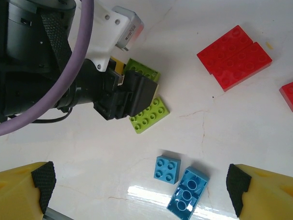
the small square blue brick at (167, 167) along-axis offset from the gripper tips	0.13 m
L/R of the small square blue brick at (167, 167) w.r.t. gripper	right
